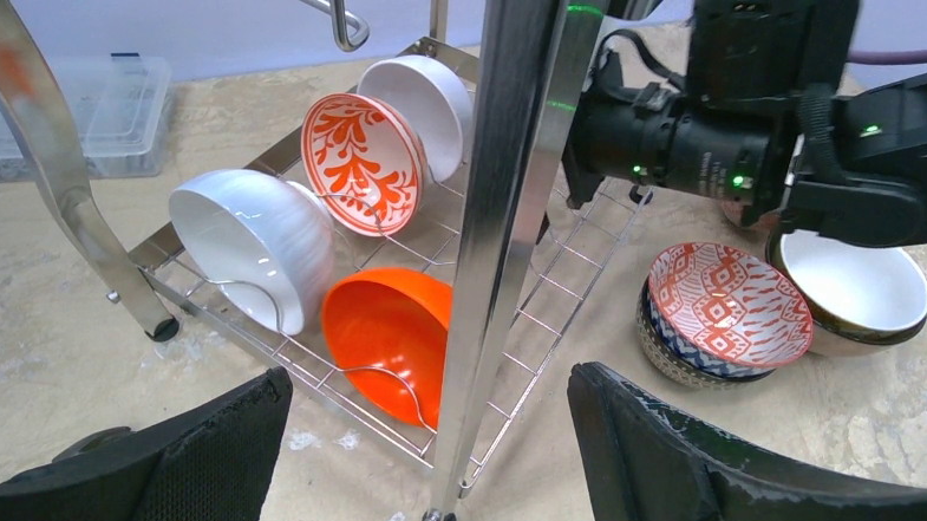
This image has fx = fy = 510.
Compute the lateral displacement of the plain white bowl at <250, 221> from the center of the fingertips. (Unit: m)
Answer:
Just about 0.11 metres left.
Could you estimate how far the red-patterned bowl at <731, 307> is from the fingertips of the gripper? (Unit: m)
Answer:
Close to 0.35 metres.
fingertips to the plain white bowl at <250, 221>, forward component along the approach axis only? (Unit: m)
Answer:
Close to 0.14 metres.
